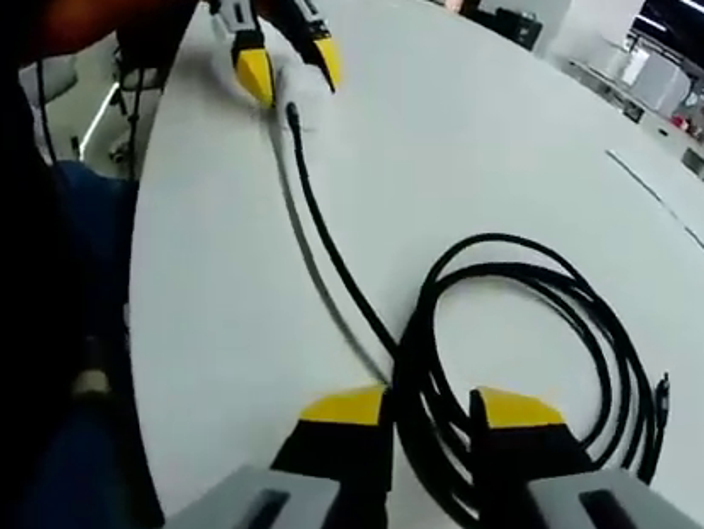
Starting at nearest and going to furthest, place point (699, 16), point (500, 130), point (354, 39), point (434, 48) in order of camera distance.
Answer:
point (500, 130)
point (354, 39)
point (434, 48)
point (699, 16)

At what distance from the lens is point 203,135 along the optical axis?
0.728 feet

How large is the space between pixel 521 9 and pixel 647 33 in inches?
153.11

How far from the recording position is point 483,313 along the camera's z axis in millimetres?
169

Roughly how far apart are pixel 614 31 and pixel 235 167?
3560mm

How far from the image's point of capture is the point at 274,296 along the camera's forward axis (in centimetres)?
15.3

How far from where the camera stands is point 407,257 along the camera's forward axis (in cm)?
18.5

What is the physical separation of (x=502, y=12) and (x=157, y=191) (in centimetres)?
309.7

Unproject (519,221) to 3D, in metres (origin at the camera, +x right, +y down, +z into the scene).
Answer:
(0.117, -0.029, 0.232)

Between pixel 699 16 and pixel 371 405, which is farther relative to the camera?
pixel 699 16

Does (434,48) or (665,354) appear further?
(434,48)

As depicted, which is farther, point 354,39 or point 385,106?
point 354,39

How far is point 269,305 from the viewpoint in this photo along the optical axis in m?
0.15

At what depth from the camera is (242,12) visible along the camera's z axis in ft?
0.74

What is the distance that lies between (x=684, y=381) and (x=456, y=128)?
0.30 metres

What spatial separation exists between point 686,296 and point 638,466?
0.678 ft

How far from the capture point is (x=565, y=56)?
2201mm

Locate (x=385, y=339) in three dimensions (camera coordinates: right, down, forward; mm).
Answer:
(13, 31, 147)

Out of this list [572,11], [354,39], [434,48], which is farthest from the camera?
[572,11]

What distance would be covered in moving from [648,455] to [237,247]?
229mm

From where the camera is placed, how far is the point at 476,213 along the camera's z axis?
22.7 cm

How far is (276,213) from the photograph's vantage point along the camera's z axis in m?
0.19

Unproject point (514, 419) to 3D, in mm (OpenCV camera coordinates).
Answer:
(42, 44, 85)
